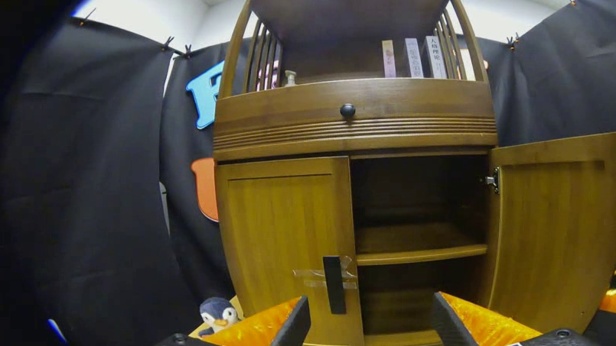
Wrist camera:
Work out how far the surface at (x=233, y=237) is from the camera's viewpoint.
458 millimeters.
Length of the straight line joining the cabinet @ (x=355, y=113) and the surface at (x=527, y=277)?
416 millimeters.
Estimate the distance between the camera and the cabinet @ (x=355, y=113).
398 millimeters.
Camera-to-surface at (x=276, y=218) range?
435 millimeters.
Determine whether the surface at (x=242, y=158) is located at a distance greater than 600 millimeters from the camera.
No.
what is distance of the surface at (x=540, y=134) to the camera
686 millimeters.
What is the depth value of the surface at (x=280, y=169)?
429 millimeters.
